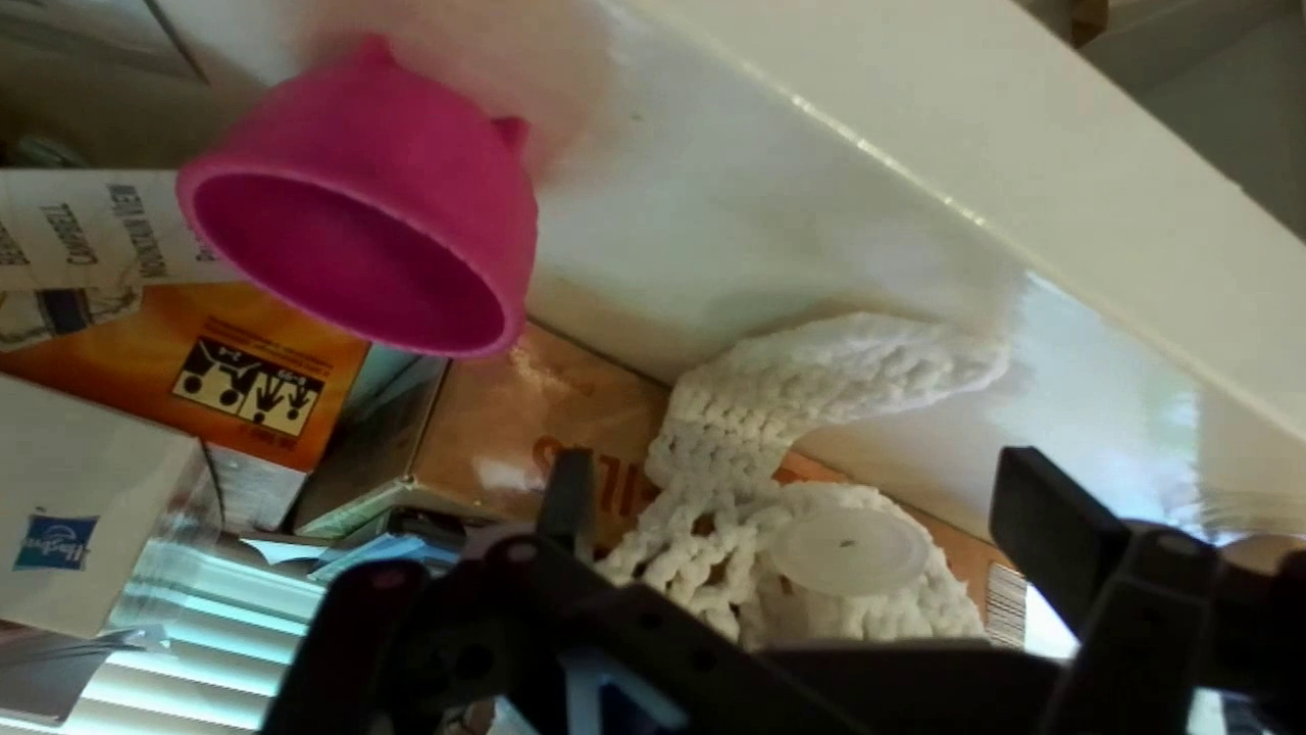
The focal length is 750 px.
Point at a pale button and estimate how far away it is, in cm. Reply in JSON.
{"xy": [847, 552], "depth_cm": 17.3}
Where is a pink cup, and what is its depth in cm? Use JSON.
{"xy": [408, 144], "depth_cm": 11.6}
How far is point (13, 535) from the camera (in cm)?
16.4
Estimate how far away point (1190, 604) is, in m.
0.09
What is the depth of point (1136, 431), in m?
0.19
